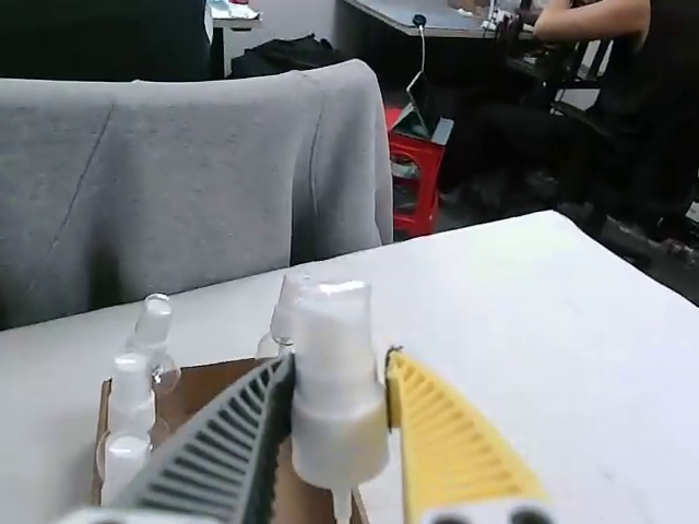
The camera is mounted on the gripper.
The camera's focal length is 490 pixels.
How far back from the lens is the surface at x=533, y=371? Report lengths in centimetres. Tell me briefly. Maybe 49.0 centimeters.
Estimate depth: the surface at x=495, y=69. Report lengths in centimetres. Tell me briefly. About 199.6 centimeters.
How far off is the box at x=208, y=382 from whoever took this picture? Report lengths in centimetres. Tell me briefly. Roughly 38.9 centimeters from the viewpoint.
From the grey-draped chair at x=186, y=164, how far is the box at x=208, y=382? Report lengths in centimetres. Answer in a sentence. The distance is about 21.8 centimeters.
